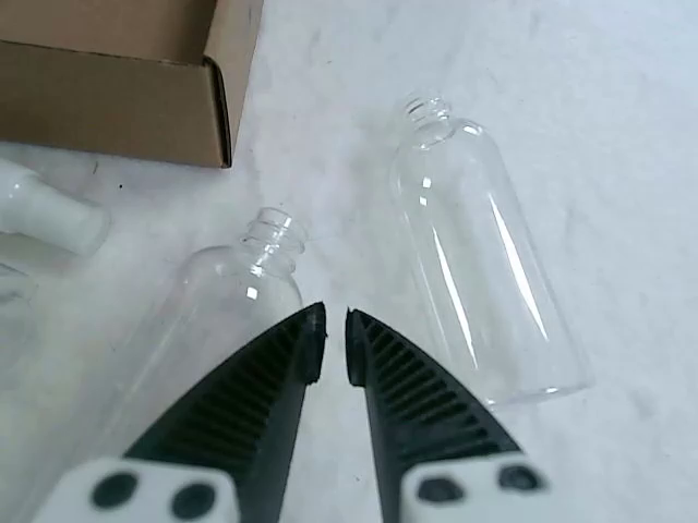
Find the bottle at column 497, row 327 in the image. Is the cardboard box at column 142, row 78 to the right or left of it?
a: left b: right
a
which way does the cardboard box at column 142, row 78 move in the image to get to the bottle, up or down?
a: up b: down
b
